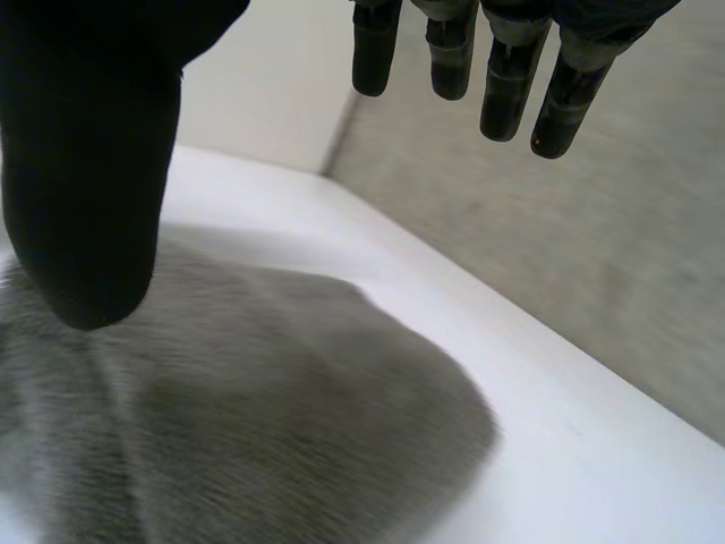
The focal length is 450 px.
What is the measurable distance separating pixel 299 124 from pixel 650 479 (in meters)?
0.756

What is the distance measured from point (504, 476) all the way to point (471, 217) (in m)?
0.514

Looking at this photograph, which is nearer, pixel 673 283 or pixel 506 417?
pixel 506 417

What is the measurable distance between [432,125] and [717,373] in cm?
55.5

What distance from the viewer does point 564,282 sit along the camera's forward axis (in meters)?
0.643

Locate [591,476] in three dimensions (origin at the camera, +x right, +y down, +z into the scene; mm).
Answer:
(176, 157, 333)

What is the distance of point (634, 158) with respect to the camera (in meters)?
0.586

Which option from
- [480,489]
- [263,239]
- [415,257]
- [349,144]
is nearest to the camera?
[480,489]

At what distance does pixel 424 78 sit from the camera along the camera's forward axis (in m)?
0.812

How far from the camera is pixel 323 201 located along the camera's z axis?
75.3 cm

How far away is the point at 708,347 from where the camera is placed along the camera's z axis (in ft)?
1.743

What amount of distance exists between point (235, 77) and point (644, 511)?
2.476ft

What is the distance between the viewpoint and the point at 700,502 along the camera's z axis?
1.218 feet

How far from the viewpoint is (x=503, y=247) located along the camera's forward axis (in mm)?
706

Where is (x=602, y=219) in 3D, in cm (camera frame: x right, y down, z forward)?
(33.6, -6.8, 61.2)

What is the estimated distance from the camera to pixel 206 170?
2.065 ft

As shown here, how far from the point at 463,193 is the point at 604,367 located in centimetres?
34.1

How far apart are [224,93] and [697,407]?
2.631ft

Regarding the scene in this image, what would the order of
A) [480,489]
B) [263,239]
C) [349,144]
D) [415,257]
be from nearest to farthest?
[480,489] → [263,239] → [415,257] → [349,144]

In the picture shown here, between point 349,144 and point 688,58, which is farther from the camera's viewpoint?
point 349,144

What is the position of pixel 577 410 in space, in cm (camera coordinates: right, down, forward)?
(21.3, 13.9, 43.1)

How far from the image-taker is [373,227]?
737mm
